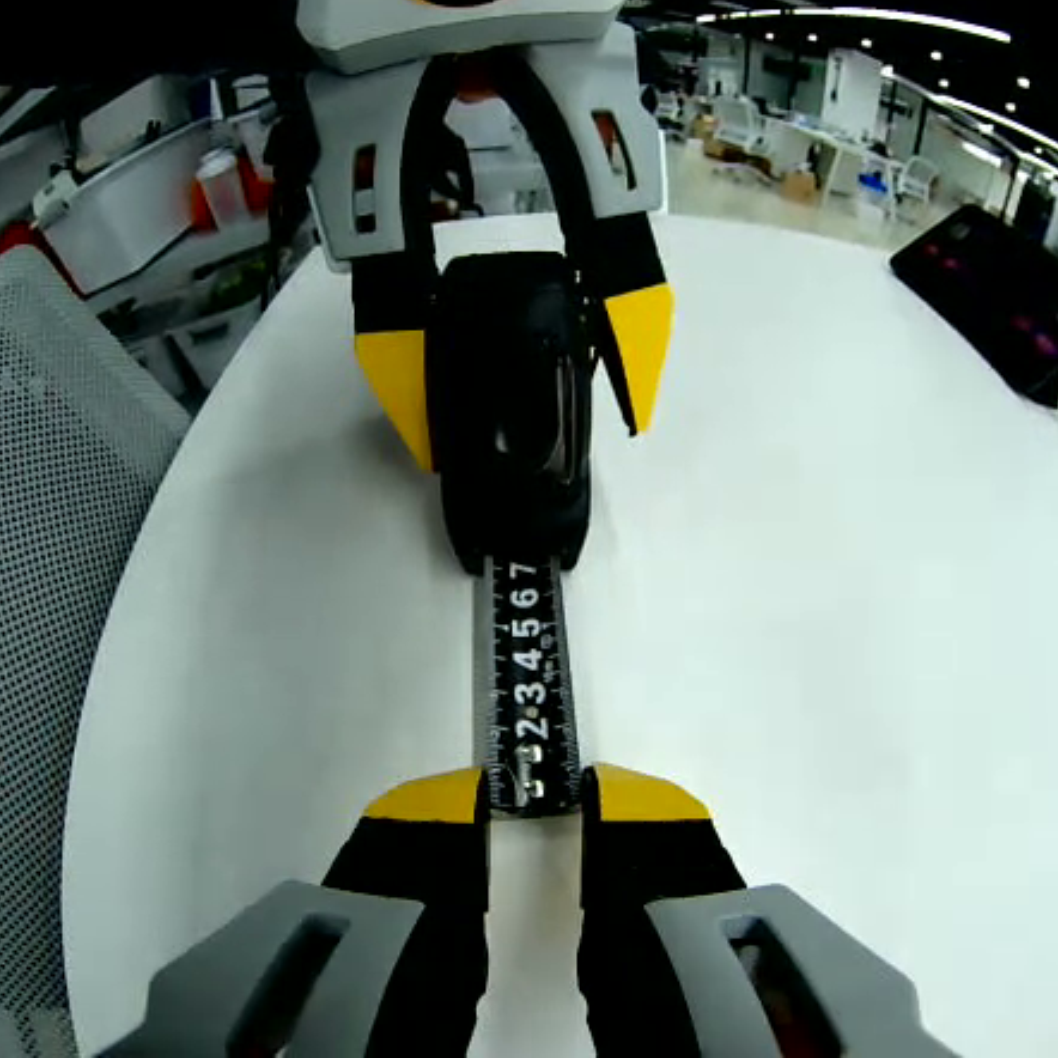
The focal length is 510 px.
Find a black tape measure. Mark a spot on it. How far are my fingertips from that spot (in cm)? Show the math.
Where the fingertips would meet: at (552, 746), depth ≈ 12.5 cm
Black tape measure: at (534, 769), depth ≈ 11.3 cm
Ahead = object depth - fingertip depth = 11.3 - 12.5 = -1.2 cm
Right of the fingertips ≈ -0.5 cm
Down from the fingertips ≈ 0.1 cm
Total distance = sqrt(ahead^2 + right^2 + down^2) = sqrt((-1.2)^2 + (-0.5)^2 + 0.1^2) = 1.3 cm
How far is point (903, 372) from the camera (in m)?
0.25
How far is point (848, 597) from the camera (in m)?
0.16
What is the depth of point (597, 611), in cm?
15.8
